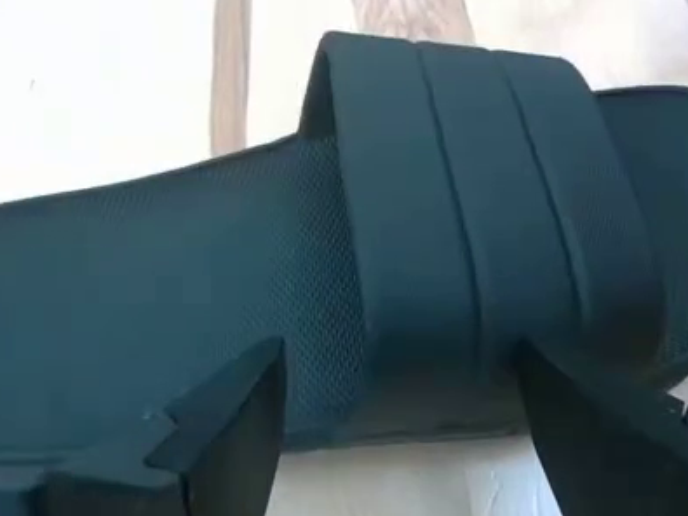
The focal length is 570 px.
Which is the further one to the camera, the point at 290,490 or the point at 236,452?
the point at 290,490

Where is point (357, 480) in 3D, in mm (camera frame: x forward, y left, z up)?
(140, -3, -55)

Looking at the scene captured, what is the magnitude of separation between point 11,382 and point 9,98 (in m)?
0.143

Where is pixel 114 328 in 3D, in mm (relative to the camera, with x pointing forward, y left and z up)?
(139, 57, -17)

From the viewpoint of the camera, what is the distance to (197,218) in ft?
0.511

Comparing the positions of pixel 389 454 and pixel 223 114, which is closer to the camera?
pixel 389 454

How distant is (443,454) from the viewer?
142 mm

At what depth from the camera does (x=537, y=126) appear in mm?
129

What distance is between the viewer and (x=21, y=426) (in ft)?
0.415

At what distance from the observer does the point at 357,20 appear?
0.760 feet

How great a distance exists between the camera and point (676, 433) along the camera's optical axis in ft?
0.216

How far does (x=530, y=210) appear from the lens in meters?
0.115

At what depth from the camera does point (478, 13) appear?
8.98 inches

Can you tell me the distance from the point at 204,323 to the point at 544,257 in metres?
0.080

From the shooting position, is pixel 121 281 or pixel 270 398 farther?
pixel 121 281

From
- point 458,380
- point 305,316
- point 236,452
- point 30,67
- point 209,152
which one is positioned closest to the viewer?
point 236,452

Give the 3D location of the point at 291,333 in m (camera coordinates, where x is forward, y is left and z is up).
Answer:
(0.134, 0.012, -0.018)

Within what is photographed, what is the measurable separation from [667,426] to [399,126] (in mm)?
77

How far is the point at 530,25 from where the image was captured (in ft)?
0.728

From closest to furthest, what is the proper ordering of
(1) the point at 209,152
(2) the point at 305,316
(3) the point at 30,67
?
(2) the point at 305,316 → (1) the point at 209,152 → (3) the point at 30,67

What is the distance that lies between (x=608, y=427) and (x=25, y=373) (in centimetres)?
12.5

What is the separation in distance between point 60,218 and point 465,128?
0.371 feet

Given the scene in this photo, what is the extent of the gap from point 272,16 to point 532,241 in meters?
0.173
